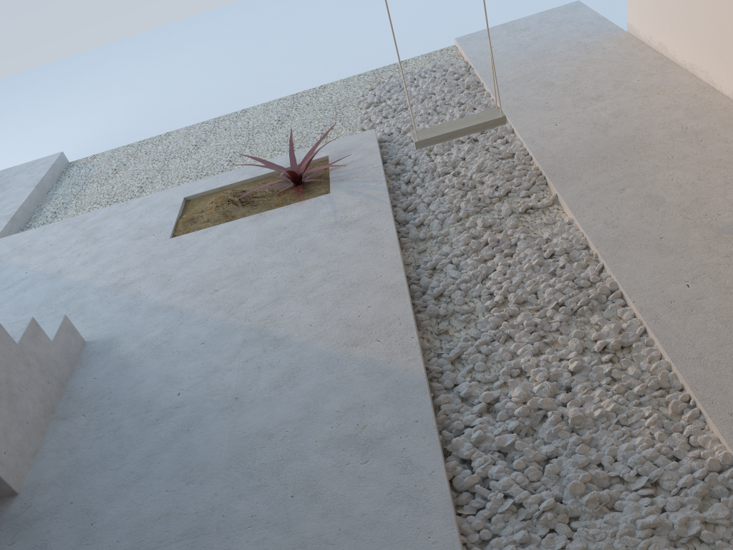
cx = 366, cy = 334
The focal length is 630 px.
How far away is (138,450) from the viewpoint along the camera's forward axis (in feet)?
8.08

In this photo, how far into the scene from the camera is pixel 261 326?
2876 millimetres

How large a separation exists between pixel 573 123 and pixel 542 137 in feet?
0.68

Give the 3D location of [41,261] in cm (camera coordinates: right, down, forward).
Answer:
(-210, -47, 409)

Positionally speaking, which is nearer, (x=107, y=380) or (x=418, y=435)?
(x=418, y=435)

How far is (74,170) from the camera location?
5.72m

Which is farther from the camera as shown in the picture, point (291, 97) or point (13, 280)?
point (291, 97)

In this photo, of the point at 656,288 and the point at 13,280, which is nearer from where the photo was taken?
the point at 656,288

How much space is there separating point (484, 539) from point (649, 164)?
2.19m

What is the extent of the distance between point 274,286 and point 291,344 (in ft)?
1.65

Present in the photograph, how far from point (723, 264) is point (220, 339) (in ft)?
6.95

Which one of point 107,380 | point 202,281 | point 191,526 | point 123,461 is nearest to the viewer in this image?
point 191,526

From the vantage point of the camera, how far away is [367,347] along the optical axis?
2561mm

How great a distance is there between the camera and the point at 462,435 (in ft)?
7.14

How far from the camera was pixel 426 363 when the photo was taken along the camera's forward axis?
2566 millimetres

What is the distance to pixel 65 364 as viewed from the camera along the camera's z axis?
2.97m

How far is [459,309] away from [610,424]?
86 cm

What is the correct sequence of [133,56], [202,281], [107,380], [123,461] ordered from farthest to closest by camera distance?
[133,56], [202,281], [107,380], [123,461]

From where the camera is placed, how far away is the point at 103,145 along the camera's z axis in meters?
8.29

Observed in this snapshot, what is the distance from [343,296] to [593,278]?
1.08 metres

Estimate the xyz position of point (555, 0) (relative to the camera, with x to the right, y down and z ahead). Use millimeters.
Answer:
(2340, -4131, 7811)

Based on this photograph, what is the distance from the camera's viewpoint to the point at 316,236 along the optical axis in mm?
3367

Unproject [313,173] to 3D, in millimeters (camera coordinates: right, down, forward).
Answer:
(-322, -973, 3820)
